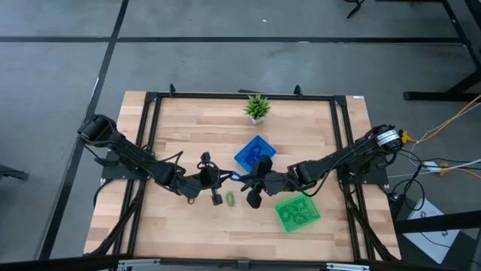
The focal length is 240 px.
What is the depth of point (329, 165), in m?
0.702
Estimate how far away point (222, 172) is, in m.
0.841
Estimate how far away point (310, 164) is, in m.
0.727
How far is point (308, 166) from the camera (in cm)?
72.9
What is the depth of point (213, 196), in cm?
80.0
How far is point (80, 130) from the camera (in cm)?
67.4
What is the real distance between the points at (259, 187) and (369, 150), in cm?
35.3
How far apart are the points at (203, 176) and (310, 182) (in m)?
0.338
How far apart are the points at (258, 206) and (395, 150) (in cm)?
43.6
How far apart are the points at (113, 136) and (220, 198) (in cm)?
37.5
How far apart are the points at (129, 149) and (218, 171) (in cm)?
29.0
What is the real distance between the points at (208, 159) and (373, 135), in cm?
52.4
